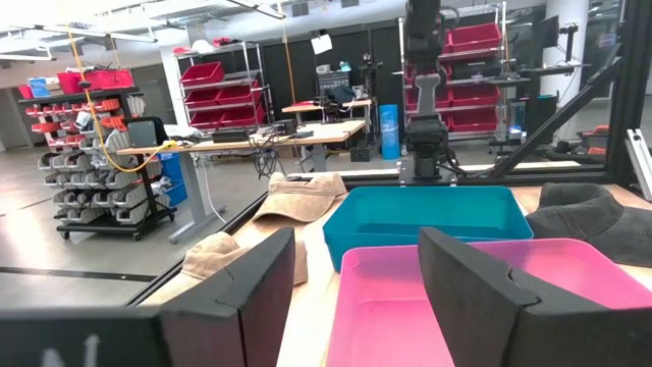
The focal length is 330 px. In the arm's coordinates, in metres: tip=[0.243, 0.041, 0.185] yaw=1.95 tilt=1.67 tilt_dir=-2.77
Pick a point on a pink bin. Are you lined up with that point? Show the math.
Pink bin: pixel (583, 267)
Spot straight below the gripper: below the image
Gap right in the image ~ 0.240 m
Gap up in the image ~ 0.205 m
Image right, in the arm's axes = (cos(yaw), sin(yaw)) = (cos(1.95), sin(1.95)) = (-0.370, 0.929)
Image up, in the arm's axes = (-sin(yaw), cos(yaw)) = (-0.929, -0.370)
Move = gap right * image right + gap up * image up = 0.240 * (-0.370, 0.929) + 0.205 * (-0.929, -0.370) = (-0.279, 0.147) m
Goal = tip + move = (0.243, 0.041) + (-0.279, 0.147) = (-0.036, 0.188) m
Length of the move = sqrt((-0.279)**2 + 0.147**2) = 0.315 m
Lined up (within 0.02 m)? 0.315 >= 0.02, so no
